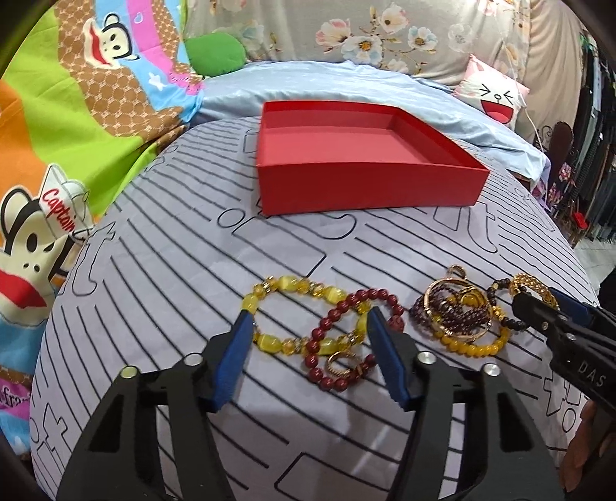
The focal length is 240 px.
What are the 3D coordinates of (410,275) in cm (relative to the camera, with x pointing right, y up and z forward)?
(7.7, -1.9, 16.6)

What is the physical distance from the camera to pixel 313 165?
0.570 feet

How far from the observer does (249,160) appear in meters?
0.28

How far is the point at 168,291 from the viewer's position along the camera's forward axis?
14.8 centimetres

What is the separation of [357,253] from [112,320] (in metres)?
0.20

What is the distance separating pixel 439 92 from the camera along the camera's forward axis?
2.695 feet

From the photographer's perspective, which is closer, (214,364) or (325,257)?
(214,364)

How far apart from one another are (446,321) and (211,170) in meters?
0.28

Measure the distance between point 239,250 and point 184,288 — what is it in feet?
0.17

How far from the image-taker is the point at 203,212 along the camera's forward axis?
0.21 meters

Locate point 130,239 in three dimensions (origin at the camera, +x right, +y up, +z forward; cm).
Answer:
(-16.9, 1.0, 17.9)

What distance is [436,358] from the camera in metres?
0.07

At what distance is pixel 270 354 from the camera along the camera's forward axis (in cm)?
12.6

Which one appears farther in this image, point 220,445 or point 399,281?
point 399,281

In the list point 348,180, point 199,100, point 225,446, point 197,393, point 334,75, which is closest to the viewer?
point 197,393

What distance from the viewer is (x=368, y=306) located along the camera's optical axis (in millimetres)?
144

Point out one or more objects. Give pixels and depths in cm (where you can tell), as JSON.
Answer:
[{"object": "yellow bead bracelet", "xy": [286, 286]}, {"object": "overlapping dark red bead bracelet", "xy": [346, 304]}, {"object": "open red box", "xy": [369, 188], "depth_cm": 19.6}, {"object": "small gold ring", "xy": [339, 364]}]

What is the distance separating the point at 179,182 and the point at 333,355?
246 mm
